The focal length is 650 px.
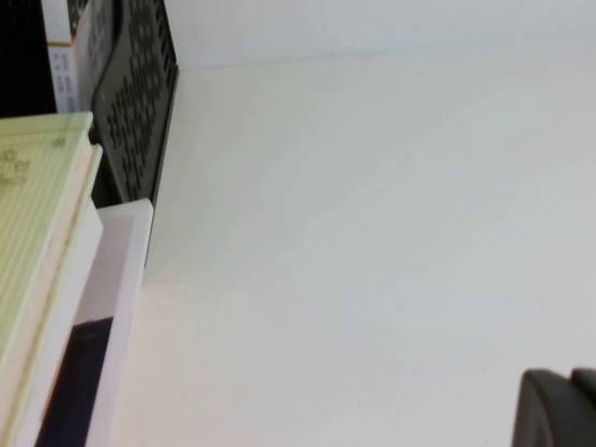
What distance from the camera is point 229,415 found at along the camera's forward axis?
29.4 centimetres

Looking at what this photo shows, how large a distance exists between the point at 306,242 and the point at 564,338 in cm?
14.9

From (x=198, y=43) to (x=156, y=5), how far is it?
0.062 m

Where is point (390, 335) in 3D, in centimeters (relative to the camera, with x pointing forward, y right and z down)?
(32.4, 4.6, 5.6)

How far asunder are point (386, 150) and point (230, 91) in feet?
0.501

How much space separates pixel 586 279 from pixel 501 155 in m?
0.121

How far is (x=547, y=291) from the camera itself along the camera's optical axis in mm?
339

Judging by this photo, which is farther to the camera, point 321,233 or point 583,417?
point 321,233

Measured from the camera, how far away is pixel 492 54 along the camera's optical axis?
55.0cm

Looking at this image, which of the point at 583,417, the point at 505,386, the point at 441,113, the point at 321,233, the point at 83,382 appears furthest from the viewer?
the point at 441,113

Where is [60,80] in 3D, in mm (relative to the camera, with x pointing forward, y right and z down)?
(365, -131, -79)

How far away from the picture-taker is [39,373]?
0.718 ft

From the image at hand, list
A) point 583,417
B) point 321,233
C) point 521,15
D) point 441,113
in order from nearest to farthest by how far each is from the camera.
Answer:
point 583,417 → point 321,233 → point 441,113 → point 521,15

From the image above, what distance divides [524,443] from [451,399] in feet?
0.614

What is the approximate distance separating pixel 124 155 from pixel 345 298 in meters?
0.147

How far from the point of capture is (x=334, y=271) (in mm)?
362

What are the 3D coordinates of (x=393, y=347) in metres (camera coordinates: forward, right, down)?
(0.317, 0.047, 0.061)

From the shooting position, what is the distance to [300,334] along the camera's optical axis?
0.328 meters

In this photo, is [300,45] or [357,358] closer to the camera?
[357,358]

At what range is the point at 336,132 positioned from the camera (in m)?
0.475

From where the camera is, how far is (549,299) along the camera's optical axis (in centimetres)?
33.4

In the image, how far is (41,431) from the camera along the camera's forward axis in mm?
239

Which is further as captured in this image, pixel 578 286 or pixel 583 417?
pixel 578 286
